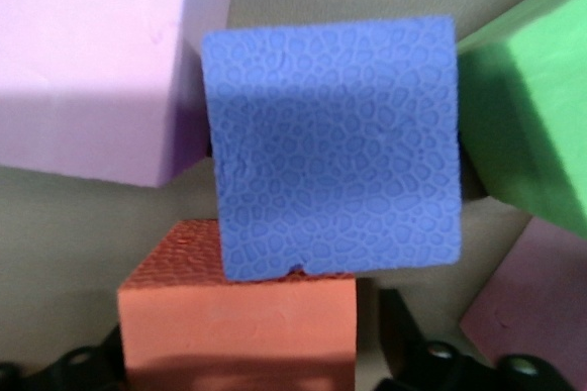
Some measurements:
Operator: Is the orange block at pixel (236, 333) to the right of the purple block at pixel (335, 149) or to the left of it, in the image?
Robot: left
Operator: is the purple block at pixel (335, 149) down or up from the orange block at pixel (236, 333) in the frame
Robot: up
